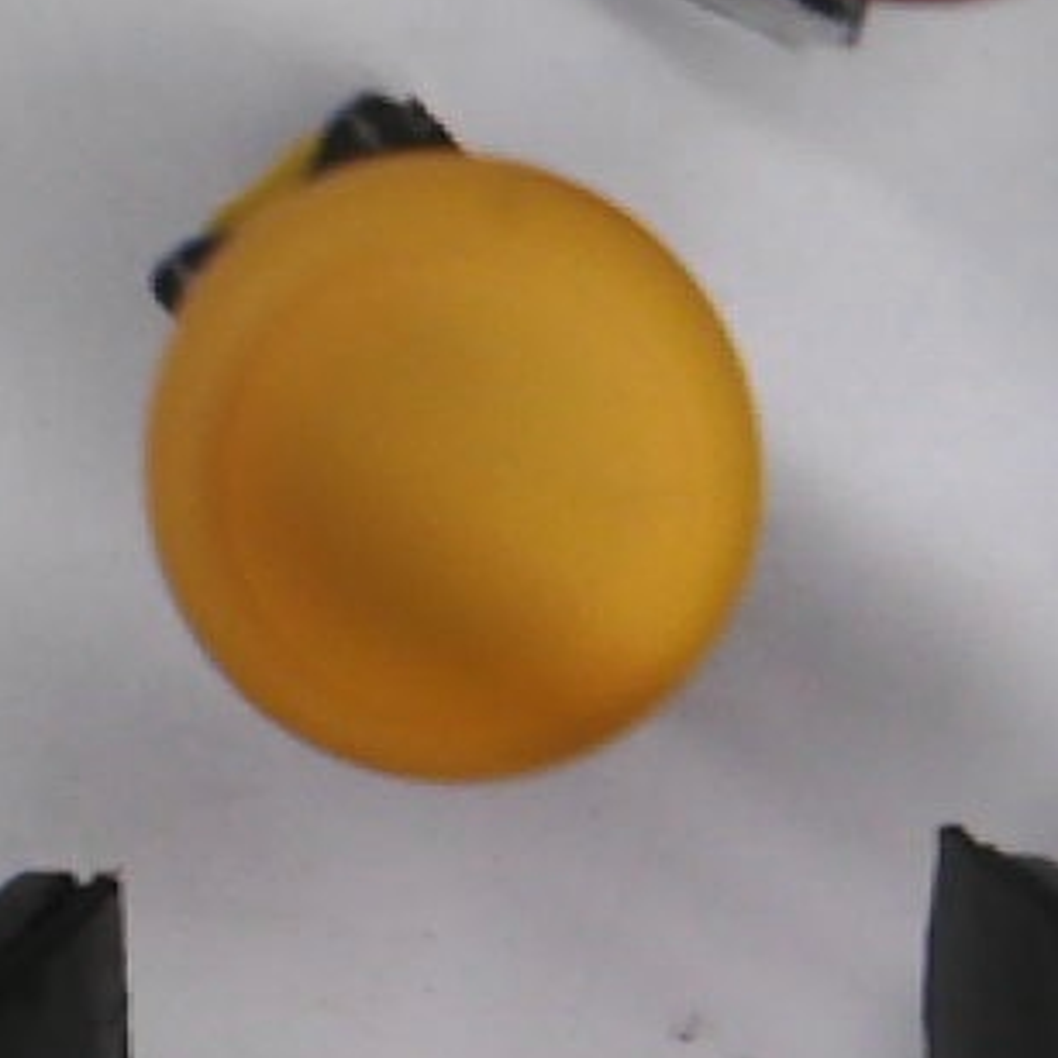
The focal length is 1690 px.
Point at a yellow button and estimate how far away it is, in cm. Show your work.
Location: (456, 480)
Endpoints: (162, 370), (747, 565)
Size in pixels = sqrt((747 - 162)^2 + (565 - 370)^2) = 617 px
Physical size: about 3.8 cm
Depth = focal length * physical size / size in pixels = 1690 * 3.8 / 617 = 10.4 cm
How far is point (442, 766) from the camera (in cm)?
10.7
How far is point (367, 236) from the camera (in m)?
0.099
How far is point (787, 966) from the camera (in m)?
0.199
